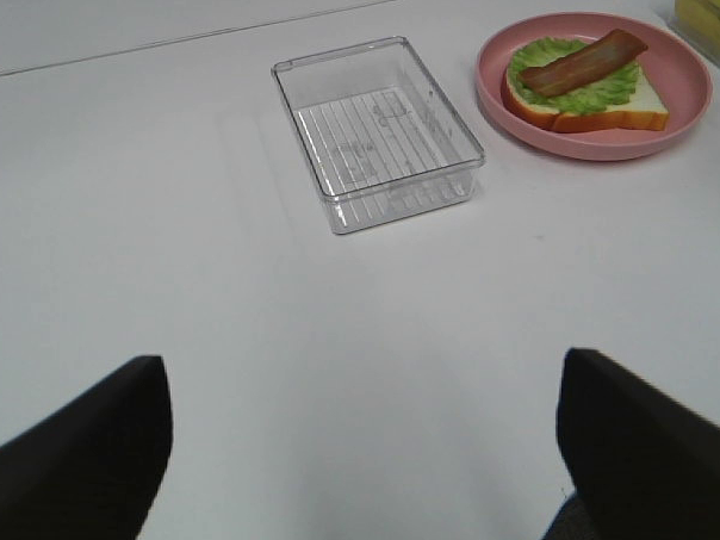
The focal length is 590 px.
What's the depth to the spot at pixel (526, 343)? About 40.5 cm.
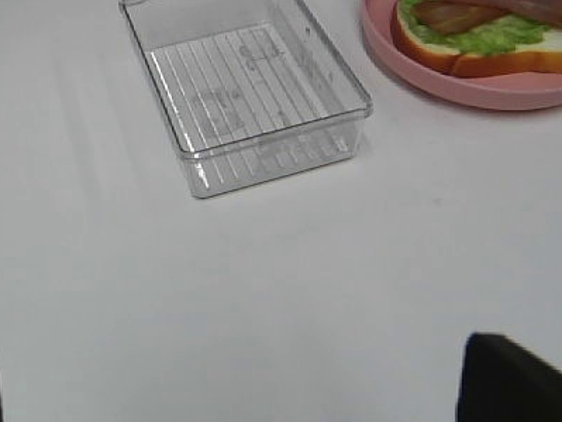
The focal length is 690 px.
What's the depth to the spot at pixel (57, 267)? About 43.1 cm.
